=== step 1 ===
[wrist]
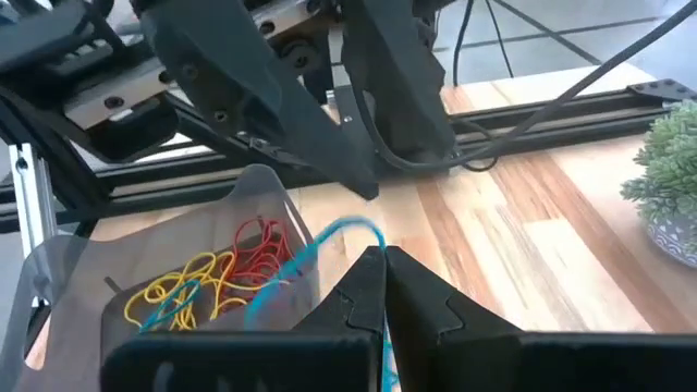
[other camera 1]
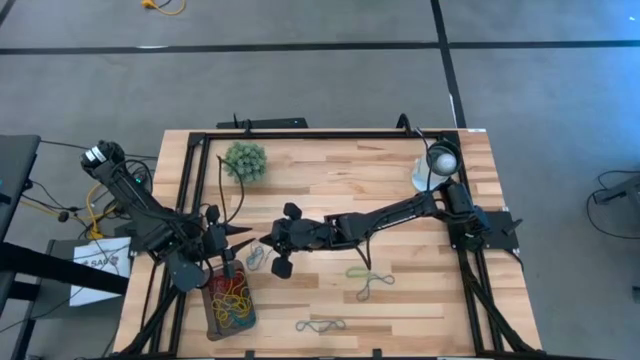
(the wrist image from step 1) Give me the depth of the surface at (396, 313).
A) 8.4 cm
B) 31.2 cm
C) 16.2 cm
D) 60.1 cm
A)
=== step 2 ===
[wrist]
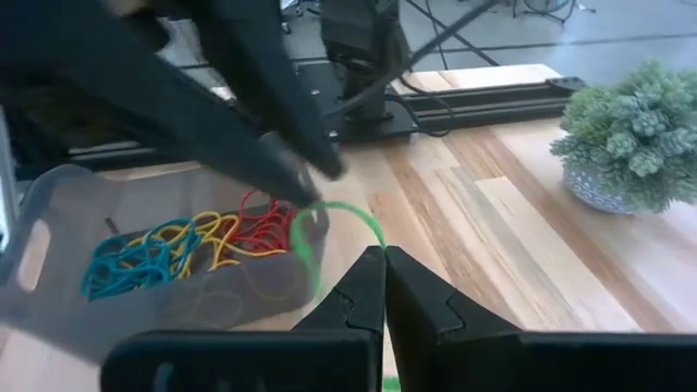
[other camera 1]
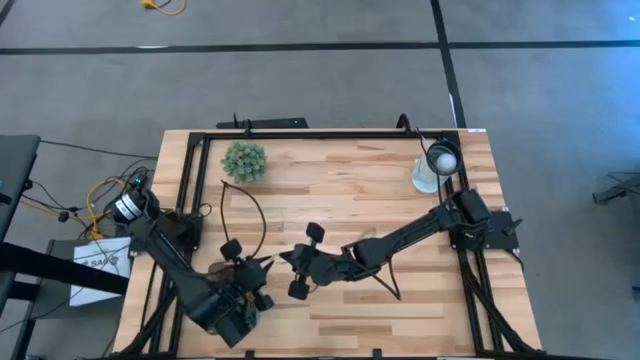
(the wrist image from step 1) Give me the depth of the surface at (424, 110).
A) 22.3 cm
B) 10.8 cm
B)
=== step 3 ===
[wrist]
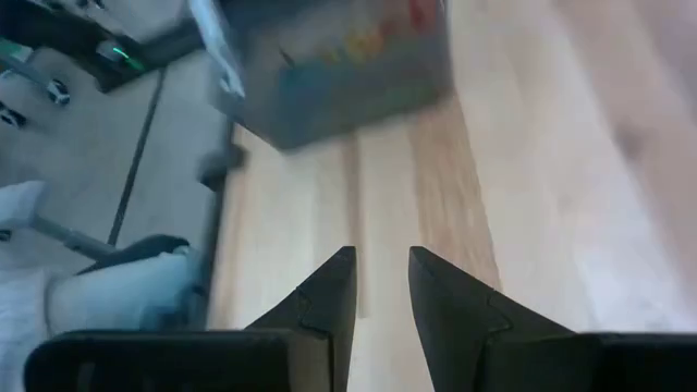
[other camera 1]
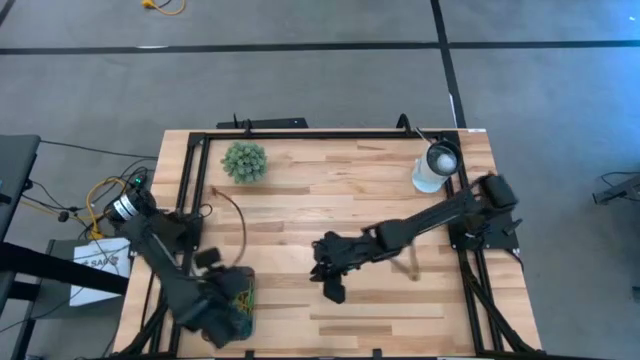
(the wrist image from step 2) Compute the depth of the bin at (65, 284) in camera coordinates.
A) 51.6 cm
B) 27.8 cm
B)
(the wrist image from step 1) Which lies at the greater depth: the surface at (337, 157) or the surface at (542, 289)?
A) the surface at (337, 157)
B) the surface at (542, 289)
B)
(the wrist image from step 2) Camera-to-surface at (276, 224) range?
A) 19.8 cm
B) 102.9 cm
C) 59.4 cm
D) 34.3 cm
D)
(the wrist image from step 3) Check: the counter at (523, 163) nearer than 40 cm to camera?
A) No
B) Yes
B)
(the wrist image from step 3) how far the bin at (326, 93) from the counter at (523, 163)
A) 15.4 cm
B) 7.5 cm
A)
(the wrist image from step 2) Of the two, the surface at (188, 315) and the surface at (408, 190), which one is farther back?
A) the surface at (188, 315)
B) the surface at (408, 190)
B)
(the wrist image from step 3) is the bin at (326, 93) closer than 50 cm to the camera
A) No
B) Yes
B)
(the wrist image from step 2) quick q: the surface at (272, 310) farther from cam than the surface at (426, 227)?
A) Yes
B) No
B)
